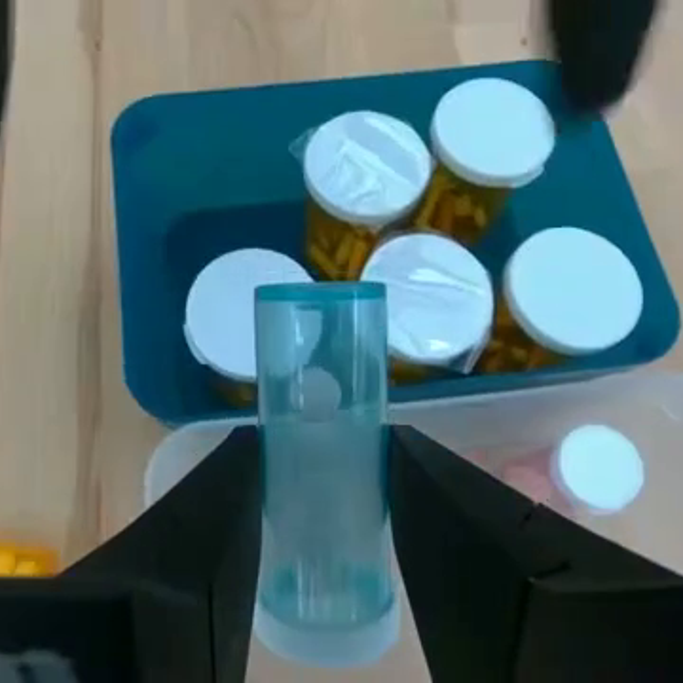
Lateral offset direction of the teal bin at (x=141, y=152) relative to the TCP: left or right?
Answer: left
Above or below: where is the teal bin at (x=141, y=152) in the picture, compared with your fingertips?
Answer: above
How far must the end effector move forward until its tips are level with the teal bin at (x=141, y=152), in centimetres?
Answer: 15 cm
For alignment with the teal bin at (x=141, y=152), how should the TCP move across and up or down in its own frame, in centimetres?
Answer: left by 6 cm and up by 4 cm
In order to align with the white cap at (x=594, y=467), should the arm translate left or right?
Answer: right
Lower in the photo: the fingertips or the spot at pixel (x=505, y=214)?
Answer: the fingertips
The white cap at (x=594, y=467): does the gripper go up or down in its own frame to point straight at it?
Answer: down
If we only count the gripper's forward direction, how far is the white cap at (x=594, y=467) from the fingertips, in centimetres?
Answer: 7 cm
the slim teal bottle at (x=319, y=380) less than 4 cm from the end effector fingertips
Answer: yes
